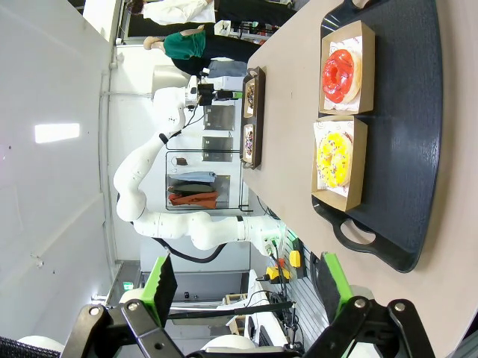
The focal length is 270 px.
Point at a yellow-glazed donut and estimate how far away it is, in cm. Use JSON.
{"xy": [334, 151], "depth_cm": 41.8}
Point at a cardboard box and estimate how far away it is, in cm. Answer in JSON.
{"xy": [355, 29], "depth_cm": 34.1}
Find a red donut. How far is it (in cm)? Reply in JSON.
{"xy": [337, 74], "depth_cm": 38.7}
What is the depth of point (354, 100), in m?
0.372
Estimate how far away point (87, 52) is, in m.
2.810
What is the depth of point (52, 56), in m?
1.965
